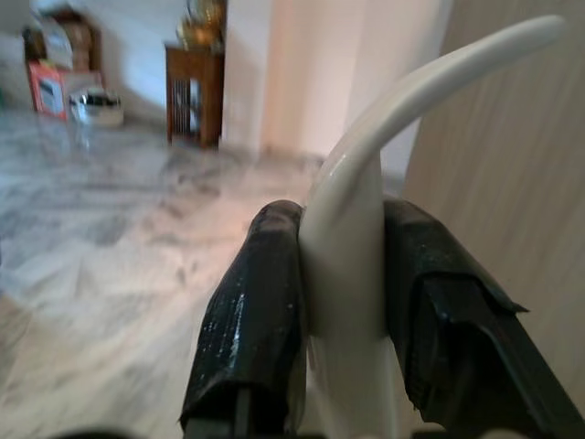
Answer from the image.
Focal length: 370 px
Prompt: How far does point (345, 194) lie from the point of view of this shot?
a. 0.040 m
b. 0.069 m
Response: b

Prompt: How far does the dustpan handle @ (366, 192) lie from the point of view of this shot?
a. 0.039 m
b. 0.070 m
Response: b

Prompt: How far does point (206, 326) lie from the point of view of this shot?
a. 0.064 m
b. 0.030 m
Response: a

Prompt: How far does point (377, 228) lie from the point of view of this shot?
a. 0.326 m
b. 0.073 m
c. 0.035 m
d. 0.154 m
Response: b

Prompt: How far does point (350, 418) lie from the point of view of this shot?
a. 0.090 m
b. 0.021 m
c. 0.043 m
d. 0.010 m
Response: a

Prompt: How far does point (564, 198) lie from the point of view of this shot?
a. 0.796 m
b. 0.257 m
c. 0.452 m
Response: c

